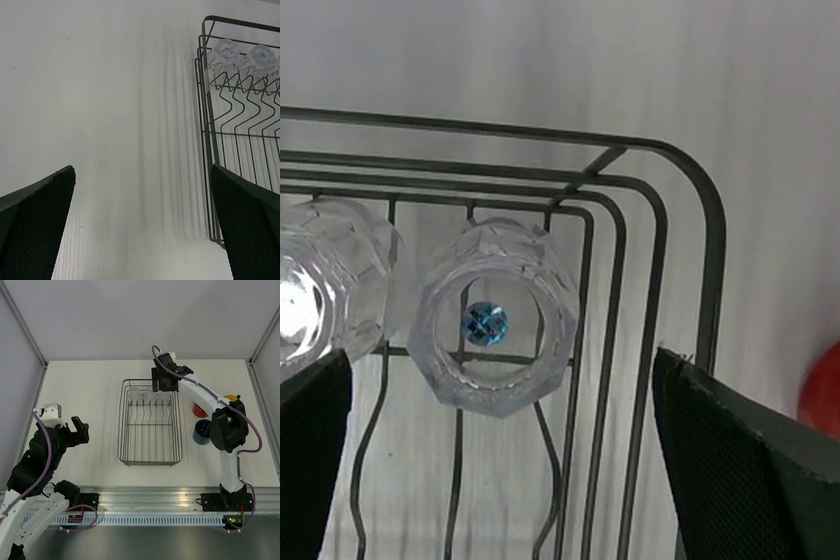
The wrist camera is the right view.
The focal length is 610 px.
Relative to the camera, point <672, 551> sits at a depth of 29.0 cm.
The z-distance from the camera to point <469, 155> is 25.3 cm.
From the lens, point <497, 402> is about 17.3 cm away.
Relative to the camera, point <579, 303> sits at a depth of 26.7 cm.
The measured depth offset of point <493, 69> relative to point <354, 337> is 7.4 cm.
